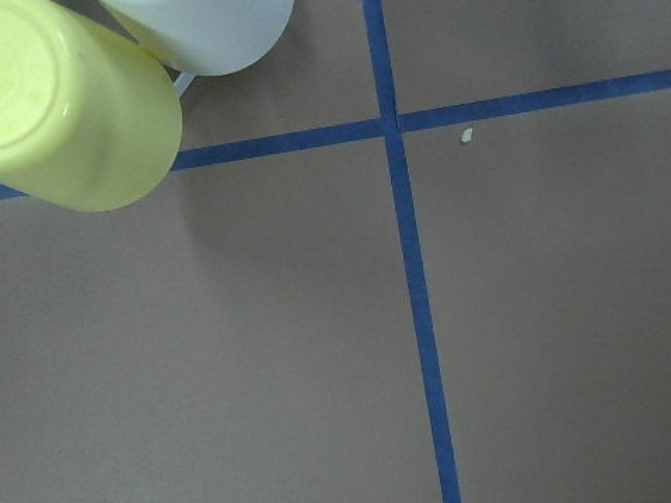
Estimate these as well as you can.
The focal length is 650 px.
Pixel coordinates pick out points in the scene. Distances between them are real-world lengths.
Query: How far does the spot at pixel (493, 118) sit from the spot at pixel (345, 278)? Roughly is fine.
Result: 12 centimeters
Query: What's the depth to the spot at pixel (241, 45)? Roughly is fine.
Result: 26 centimeters
Query: Estimate the distance from the camera to the spot at pixel (561, 122). Roughly is fine.
Result: 35 centimeters
